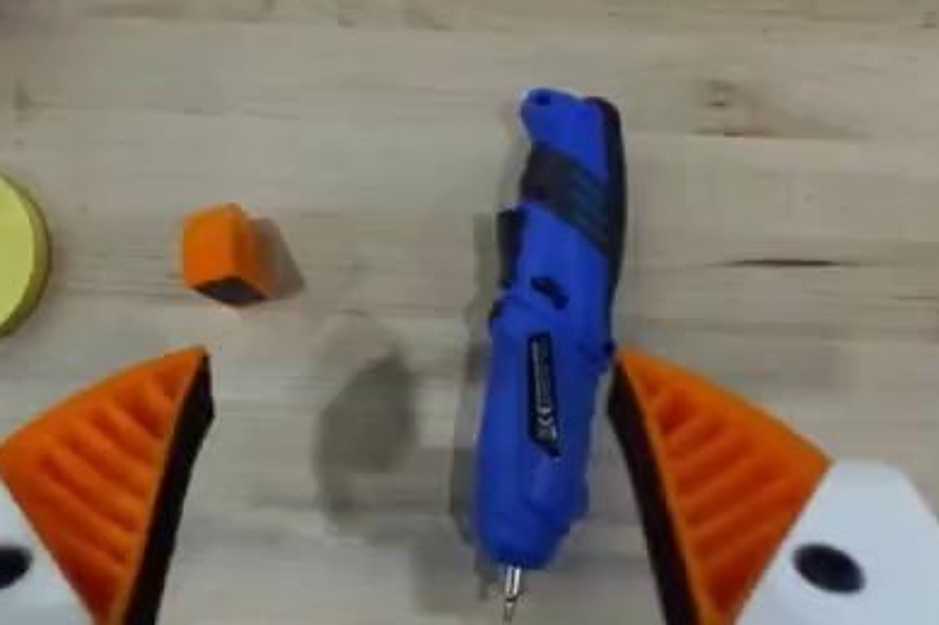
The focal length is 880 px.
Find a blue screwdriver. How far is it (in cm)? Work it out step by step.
Pixel: (561, 228)
Endpoints: (531, 567), (572, 96)
Size in the image = √((572 − 531)² + (567 − 96)²) = 473 px
Physical size ≈ 20.5 cm
Distance from the camera = focal length × physical size ÷ size in the image = 880 × 20.5 ÷ 473 = 38.1 cm
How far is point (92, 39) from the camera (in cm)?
43.2
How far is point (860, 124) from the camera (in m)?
0.424
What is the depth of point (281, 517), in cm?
41.3
